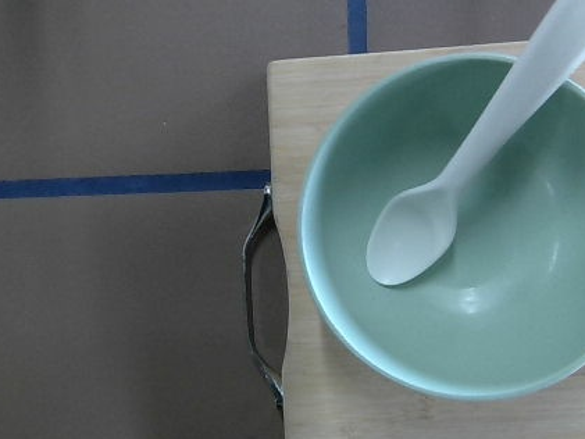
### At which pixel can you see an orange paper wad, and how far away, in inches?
I don't see an orange paper wad.

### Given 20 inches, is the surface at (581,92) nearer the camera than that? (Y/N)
Y

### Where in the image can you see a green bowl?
(516,246)

